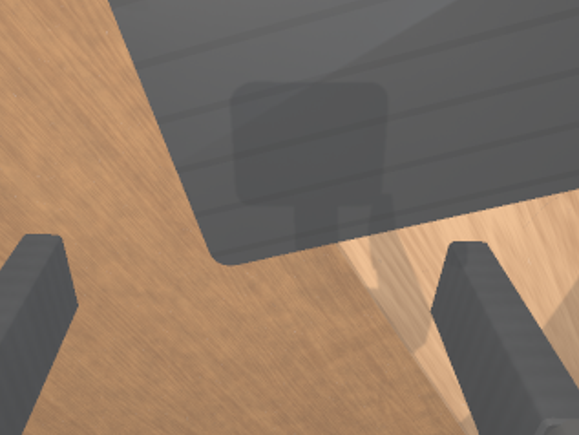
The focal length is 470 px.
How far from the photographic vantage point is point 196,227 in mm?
1316

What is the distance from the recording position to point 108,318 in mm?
1487

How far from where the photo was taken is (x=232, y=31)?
0.477 ft

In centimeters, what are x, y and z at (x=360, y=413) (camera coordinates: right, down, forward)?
(24.4, 69.0, 181.7)

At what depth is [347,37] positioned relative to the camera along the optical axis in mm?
149

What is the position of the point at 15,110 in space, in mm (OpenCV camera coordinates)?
(-669, -260, 1088)

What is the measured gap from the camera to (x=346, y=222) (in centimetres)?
19.0

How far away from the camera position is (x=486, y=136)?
17.3 cm

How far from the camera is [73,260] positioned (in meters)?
1.353

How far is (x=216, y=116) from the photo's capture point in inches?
6.35

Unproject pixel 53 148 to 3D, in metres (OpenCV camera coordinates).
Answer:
(-0.601, -0.174, 1.152)

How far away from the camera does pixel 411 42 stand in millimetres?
152
